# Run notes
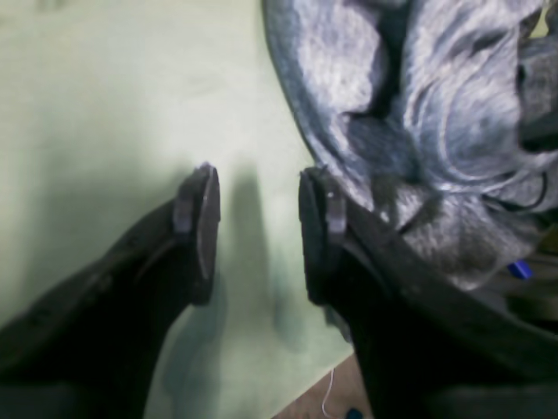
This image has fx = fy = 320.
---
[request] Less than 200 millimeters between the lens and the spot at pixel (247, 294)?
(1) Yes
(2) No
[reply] (1) Yes
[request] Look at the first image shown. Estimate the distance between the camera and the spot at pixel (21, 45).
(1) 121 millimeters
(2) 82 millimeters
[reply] (1) 121 millimeters
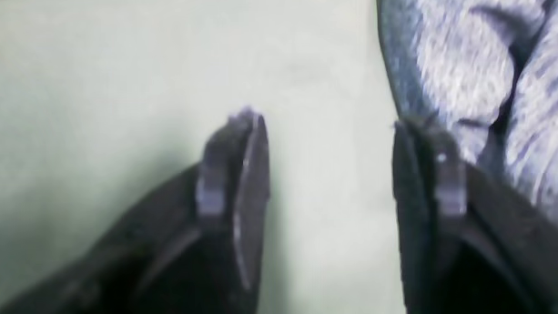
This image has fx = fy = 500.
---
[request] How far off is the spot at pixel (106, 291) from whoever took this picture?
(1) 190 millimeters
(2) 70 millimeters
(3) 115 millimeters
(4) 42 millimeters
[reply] (2) 70 millimeters
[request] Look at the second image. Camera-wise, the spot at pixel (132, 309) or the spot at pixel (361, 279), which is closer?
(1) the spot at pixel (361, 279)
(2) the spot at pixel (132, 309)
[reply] (2) the spot at pixel (132, 309)
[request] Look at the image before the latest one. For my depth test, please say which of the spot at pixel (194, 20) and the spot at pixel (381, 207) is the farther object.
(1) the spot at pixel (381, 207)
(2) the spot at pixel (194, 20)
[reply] (1) the spot at pixel (381, 207)
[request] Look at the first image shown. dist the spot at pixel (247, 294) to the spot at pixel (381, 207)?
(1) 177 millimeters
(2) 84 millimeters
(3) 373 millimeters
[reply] (2) 84 millimeters
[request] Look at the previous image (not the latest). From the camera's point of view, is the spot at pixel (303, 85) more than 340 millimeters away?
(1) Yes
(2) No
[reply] (2) No
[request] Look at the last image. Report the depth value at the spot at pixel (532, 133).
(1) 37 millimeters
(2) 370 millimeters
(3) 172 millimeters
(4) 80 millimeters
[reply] (3) 172 millimeters
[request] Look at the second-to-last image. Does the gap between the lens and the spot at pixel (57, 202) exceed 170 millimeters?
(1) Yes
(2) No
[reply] (2) No
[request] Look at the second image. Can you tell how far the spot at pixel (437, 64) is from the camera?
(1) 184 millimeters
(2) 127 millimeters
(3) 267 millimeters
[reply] (1) 184 millimeters
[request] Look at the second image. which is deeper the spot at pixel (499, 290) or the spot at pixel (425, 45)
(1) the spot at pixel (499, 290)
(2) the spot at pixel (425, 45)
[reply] (2) the spot at pixel (425, 45)
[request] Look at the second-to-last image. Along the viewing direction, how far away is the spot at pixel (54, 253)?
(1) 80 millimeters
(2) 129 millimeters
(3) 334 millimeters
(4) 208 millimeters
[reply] (2) 129 millimeters
